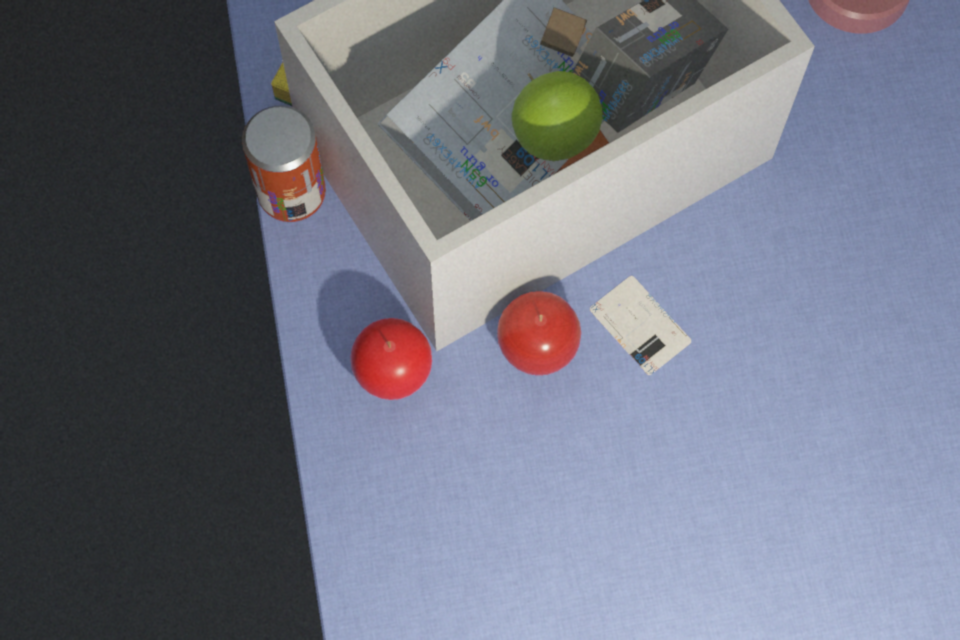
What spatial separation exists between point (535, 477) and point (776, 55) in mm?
430

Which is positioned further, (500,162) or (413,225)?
(500,162)

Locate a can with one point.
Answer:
(284, 163)

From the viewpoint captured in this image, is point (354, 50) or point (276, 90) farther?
point (276, 90)

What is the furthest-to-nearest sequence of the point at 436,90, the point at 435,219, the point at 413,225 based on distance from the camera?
the point at 435,219 → the point at 436,90 → the point at 413,225

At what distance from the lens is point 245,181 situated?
2547 millimetres

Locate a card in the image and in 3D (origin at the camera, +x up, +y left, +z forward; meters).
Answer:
(640, 325), at (-0.005, -0.150, 1.606)

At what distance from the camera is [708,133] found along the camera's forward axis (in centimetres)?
150.0

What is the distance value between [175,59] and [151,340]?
17.86 inches

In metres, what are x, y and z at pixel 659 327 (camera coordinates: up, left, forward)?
(-0.007, -0.168, 1.606)

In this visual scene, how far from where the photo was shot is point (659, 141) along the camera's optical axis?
144.8cm

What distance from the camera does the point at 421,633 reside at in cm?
150.8

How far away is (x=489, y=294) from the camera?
5.060 ft

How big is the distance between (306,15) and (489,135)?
0.19 metres

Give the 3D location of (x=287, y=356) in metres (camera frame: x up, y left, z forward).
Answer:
(-0.034, 0.179, 1.596)

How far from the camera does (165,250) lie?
98.78 inches

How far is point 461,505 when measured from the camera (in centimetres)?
154.7

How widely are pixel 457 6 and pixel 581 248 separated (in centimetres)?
25.4

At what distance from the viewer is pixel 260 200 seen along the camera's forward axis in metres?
1.62
